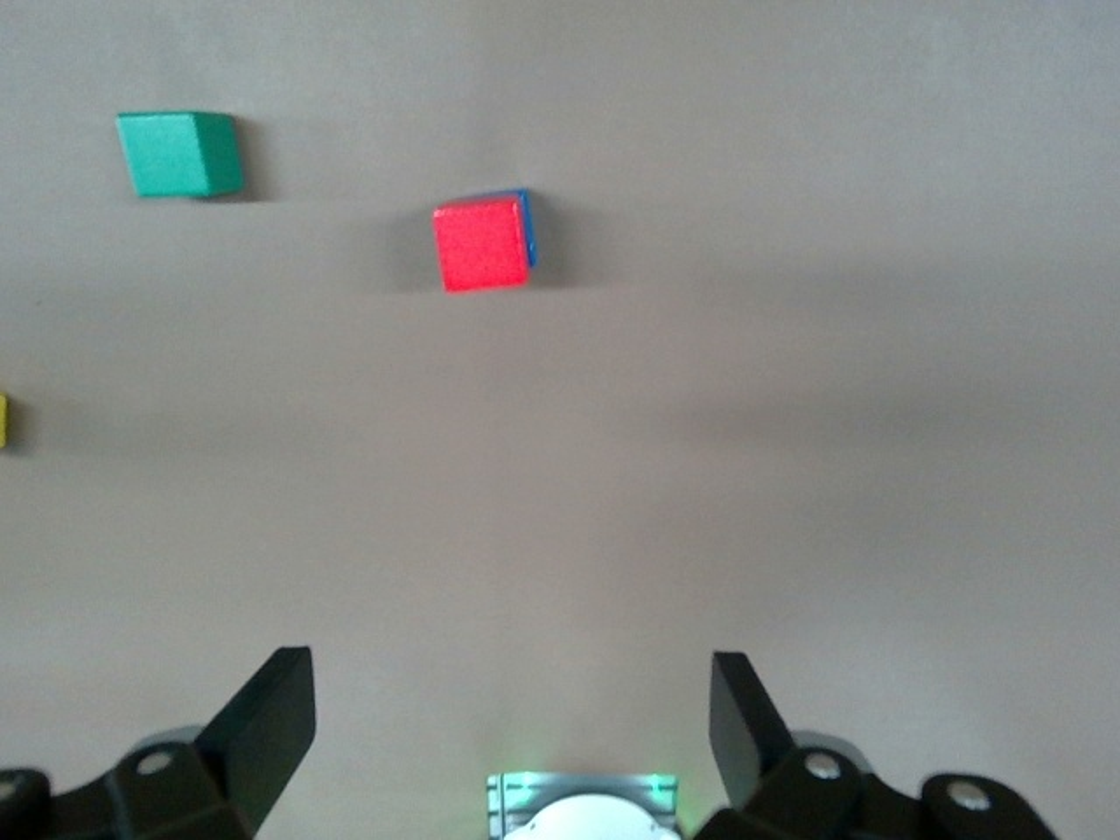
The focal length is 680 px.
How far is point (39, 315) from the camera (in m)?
0.51
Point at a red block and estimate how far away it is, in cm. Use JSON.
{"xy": [480, 231], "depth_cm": 39.8}
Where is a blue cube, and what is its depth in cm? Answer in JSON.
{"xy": [181, 153], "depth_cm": 41.6}
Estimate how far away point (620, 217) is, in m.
0.48
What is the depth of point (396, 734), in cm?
66.6
